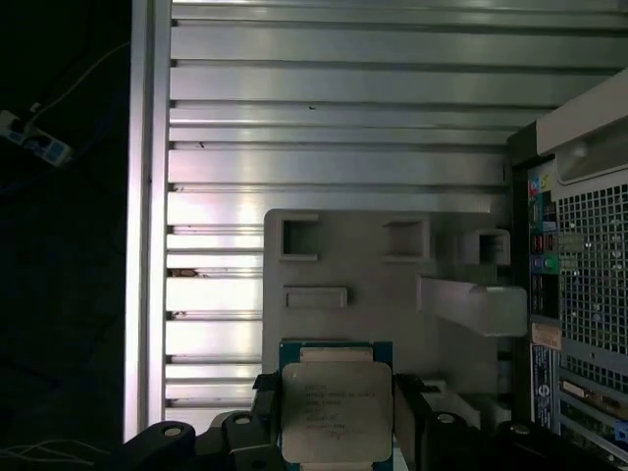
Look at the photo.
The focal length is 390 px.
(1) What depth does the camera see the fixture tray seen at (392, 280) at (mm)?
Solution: ~357mm
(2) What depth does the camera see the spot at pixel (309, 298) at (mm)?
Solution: ~344mm
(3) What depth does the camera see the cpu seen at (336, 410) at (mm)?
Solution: ~144mm
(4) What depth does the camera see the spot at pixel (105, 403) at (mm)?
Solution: ~1150mm
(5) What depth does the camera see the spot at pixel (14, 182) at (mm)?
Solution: ~1160mm
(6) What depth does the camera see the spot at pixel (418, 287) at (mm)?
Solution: ~357mm
